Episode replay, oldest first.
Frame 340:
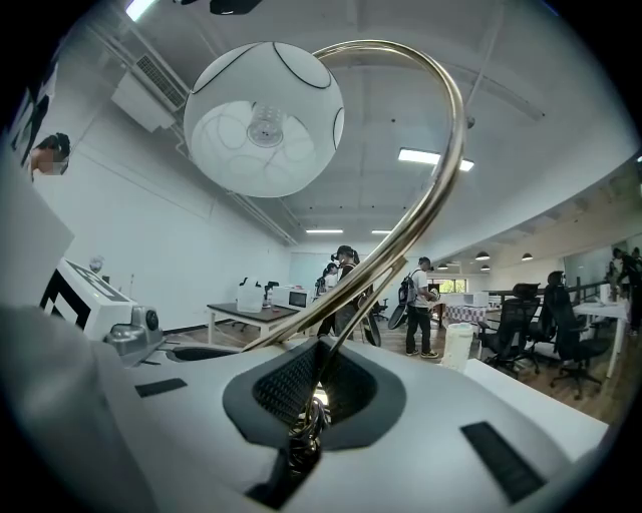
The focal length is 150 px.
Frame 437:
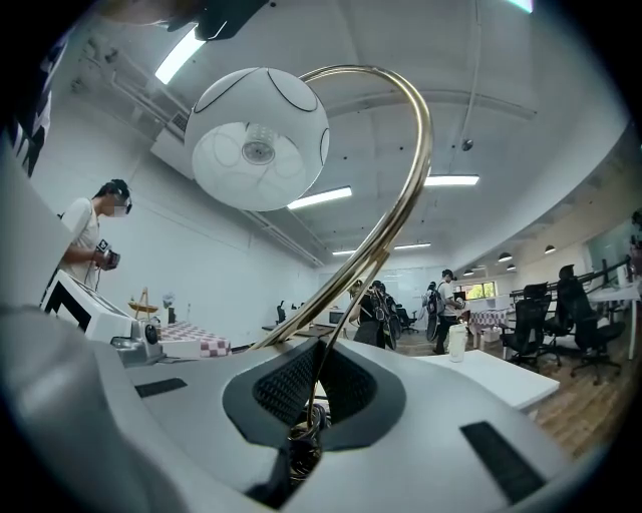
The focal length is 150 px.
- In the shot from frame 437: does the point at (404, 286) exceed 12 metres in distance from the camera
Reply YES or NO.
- NO.
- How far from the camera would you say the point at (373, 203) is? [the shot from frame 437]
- Looking through the camera, the point at (373, 203) is about 3.78 metres away.
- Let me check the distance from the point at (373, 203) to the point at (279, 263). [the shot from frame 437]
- Between the point at (373, 203) and the point at (279, 263), the distance is 3.04 metres.
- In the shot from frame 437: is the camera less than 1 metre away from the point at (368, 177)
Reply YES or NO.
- NO.
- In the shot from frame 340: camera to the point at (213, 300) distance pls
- The point at (213, 300) has a depth from the camera of 2.67 metres.
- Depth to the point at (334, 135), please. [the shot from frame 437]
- In camera coordinates, the point at (334, 135) has a depth of 2.02 metres.
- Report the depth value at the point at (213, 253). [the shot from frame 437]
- From the lens, the point at (213, 253) is about 2.42 metres away.
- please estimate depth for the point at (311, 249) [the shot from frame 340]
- The camera sees the point at (311, 249) at a depth of 5.69 metres.
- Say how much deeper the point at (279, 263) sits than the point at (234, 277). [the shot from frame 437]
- The point at (279, 263) sits deeper in the scene than the point at (234, 277), by 1.39 metres.
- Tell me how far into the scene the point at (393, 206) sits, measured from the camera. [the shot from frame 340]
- From where the picture was taken, the point at (393, 206) is about 4.40 metres away.
